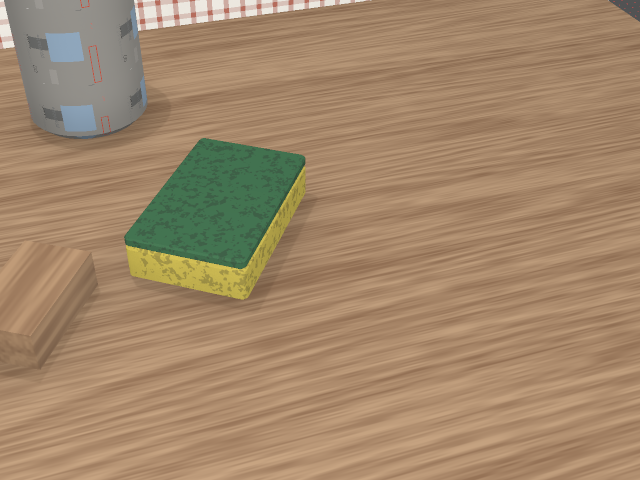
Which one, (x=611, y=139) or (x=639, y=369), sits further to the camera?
(x=611, y=139)

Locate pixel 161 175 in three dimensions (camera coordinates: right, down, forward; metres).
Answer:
(-0.107, -0.044, 0.579)

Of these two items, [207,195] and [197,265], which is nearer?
[197,265]

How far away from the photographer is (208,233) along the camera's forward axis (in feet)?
1.58

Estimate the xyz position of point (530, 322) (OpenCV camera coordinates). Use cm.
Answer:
(11.6, 4.5, 47.0)

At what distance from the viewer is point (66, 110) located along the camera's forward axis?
1.945 feet

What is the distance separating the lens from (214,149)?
550mm

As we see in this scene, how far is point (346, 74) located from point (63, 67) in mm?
229

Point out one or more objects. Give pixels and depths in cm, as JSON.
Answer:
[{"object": "sponge", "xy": [217, 218], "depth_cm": 49.3}]

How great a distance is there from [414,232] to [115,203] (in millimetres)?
193

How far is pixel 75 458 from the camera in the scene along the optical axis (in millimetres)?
397

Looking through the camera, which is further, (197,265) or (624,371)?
(197,265)

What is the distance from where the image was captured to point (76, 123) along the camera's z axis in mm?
599

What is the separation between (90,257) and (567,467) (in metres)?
0.27

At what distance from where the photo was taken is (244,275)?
469 millimetres

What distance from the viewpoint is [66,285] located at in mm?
454

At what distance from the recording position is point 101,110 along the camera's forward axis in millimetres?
598

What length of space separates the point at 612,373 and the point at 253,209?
216 millimetres
